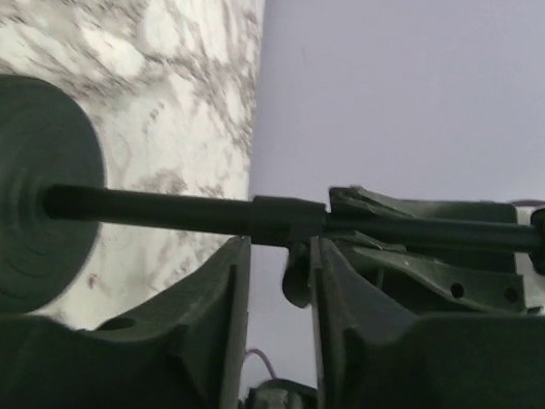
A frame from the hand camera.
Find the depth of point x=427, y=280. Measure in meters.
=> It's about 0.184 meters away.
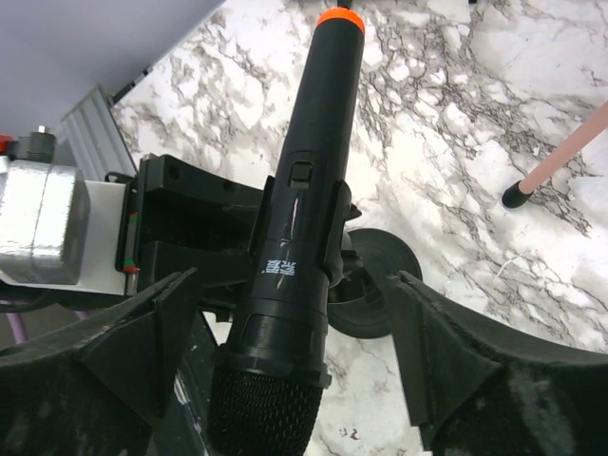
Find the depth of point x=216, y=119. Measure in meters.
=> It's about 0.515 meters away.
